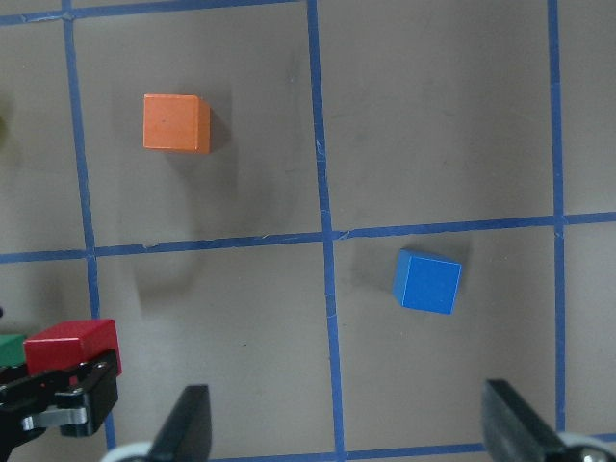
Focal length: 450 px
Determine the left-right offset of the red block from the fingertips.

Just about 7.5 inches left.

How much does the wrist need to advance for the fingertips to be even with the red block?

Still 6.6 inches.

